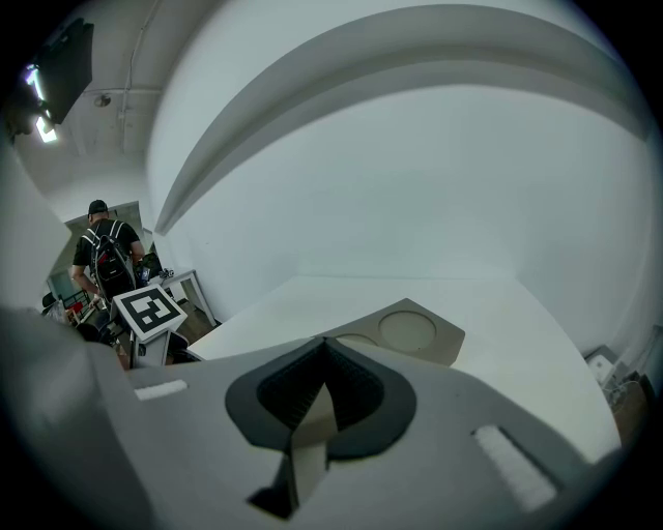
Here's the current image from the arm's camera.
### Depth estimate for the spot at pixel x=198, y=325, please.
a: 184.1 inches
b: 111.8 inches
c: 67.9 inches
c

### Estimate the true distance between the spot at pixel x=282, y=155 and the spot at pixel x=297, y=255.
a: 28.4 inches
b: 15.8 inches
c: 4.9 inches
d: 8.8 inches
b

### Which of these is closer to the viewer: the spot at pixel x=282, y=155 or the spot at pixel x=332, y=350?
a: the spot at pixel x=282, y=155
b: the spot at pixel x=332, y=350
b

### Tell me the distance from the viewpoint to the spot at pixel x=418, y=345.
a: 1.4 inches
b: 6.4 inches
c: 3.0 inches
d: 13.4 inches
b

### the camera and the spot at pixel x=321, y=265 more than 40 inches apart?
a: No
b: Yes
a

